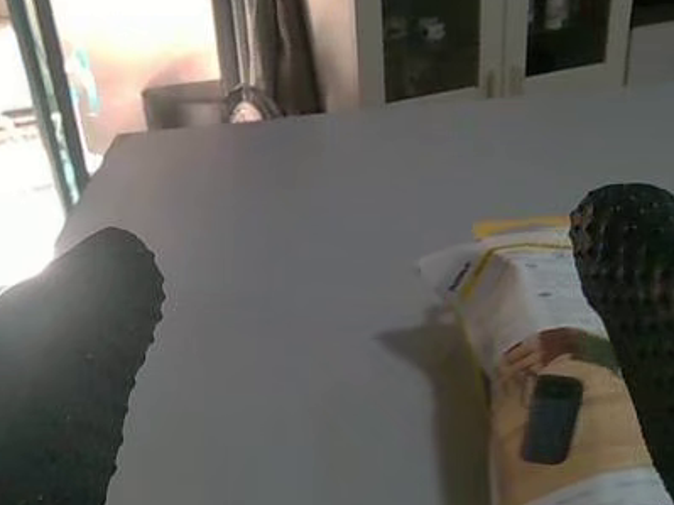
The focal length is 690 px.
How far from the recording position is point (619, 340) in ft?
0.304

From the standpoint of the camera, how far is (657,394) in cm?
8.4

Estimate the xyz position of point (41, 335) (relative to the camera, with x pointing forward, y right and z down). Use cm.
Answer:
(7.1, -3.1, 0.9)

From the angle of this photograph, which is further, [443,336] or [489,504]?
[443,336]

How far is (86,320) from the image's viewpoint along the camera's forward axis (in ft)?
0.259

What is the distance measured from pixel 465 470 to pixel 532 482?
52 millimetres

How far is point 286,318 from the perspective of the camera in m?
0.333

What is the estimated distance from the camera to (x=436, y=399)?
27.8cm

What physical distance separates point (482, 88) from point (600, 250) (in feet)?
4.246

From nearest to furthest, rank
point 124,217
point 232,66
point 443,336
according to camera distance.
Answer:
point 443,336 → point 124,217 → point 232,66

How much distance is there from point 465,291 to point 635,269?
180 millimetres

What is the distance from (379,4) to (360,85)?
0.480 ft

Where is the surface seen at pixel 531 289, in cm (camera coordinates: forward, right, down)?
(24.2, 6.7, 1.3)

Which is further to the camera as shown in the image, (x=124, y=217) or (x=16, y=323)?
(x=124, y=217)

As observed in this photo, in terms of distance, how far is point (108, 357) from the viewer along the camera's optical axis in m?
0.083

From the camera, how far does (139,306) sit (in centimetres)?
9.3

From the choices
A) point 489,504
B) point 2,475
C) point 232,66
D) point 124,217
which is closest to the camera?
point 2,475

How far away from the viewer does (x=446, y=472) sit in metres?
0.246

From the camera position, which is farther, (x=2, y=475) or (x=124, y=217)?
(x=124, y=217)

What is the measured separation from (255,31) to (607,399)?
4.296 feet

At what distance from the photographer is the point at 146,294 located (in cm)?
9.6

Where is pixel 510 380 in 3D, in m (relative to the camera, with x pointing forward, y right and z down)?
(0.224, 0.055, 0.041)
